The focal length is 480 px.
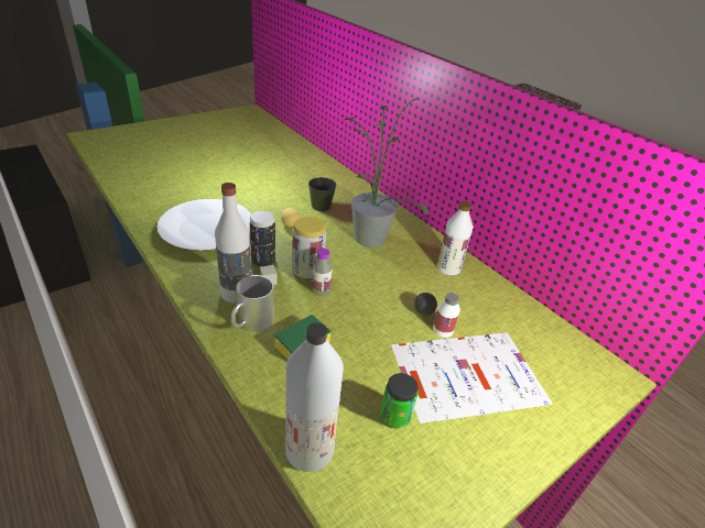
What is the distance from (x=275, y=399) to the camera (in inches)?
38.06

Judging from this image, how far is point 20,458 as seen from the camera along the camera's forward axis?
65.47 inches

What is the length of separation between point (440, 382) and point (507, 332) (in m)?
0.25

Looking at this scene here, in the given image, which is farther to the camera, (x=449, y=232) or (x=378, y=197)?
(x=378, y=197)

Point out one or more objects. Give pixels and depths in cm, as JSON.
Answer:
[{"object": "jar", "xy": [262, 239], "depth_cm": 123.3}, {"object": "bottle", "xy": [446, 316], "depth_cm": 110.7}]

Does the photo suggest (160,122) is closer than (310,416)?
No

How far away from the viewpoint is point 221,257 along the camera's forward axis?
43.25 inches

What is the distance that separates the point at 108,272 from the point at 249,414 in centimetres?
186.3

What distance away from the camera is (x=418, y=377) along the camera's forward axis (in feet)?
3.42

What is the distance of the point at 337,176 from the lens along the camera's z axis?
68.56 inches

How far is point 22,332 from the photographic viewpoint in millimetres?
2100

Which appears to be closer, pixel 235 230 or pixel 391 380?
pixel 391 380

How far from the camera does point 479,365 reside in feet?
3.56

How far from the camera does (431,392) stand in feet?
3.33

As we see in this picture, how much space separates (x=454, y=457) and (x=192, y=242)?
88.1 cm

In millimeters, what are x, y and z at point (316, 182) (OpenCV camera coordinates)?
(-115, -263, 1552)

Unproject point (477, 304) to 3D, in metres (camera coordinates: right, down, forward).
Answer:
(0.324, 0.104, 1.253)

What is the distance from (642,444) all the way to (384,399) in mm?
1560
